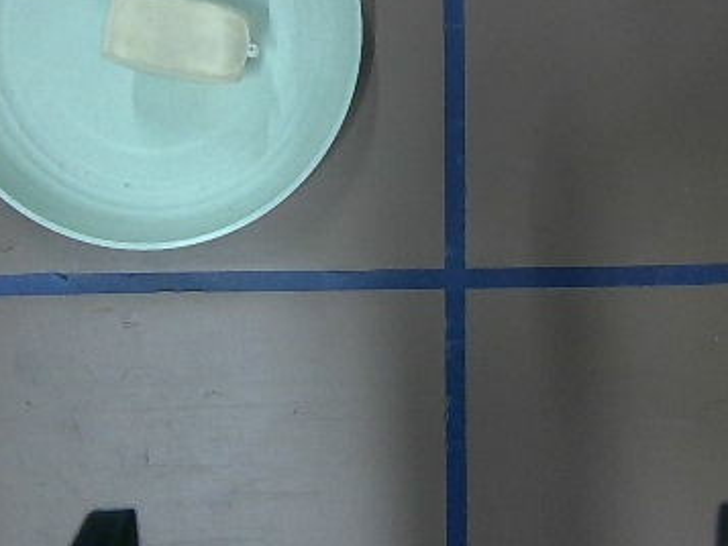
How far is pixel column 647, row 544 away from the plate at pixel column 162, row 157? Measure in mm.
304mm.
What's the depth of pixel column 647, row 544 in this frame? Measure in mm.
481mm.
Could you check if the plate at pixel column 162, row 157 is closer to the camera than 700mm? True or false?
True.
